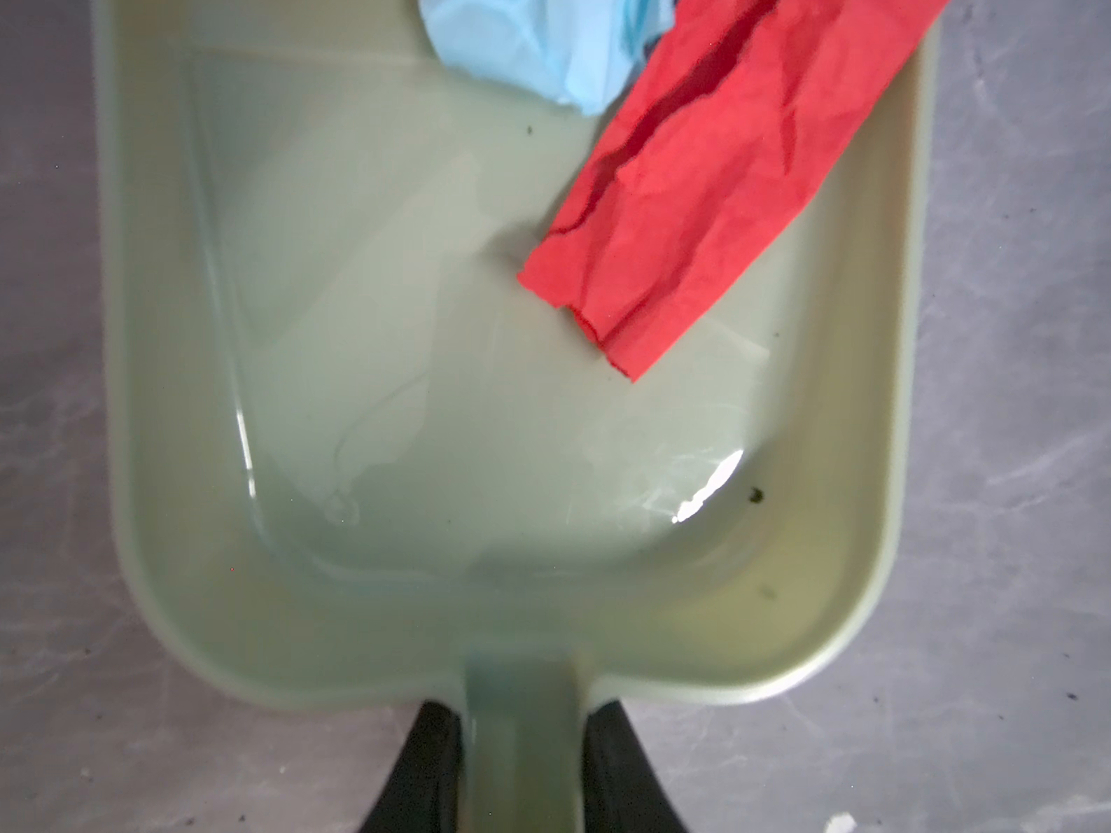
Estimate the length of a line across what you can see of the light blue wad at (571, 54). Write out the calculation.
Physical size ≈ 3.5 cm
Opposite edges: (437, 54), (645, 54)
Size in pixels = 645 − 437 = 208 px
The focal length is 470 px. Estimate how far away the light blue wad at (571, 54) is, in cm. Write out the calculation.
Distance from the camera = focal length × physical size / size in pixels = 470 × 3.5 / 208 = 7.9 cm
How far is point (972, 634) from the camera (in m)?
0.12
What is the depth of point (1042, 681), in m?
0.12
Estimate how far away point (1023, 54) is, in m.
0.09
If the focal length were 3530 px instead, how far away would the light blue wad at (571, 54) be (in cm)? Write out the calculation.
Distance from the camera = focal length × physical size / size in pixels = 3530 × 3.5 / 208 = 59.4 cm
